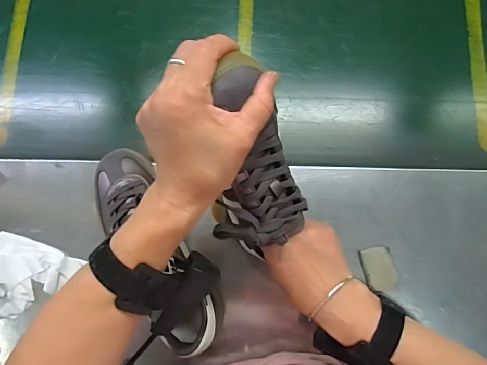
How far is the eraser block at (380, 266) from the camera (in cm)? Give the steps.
Opposite edges: (372, 246), (385, 292)
True span ≈ 6.0 cm
Span in pixels = √((385 - 372)² + (292 - 246)²) = 48 px
Focal length ≈ 380 px
Depth = focal length · true span / span in pixels = 380 · 6.0 / 48 = 47.5 cm
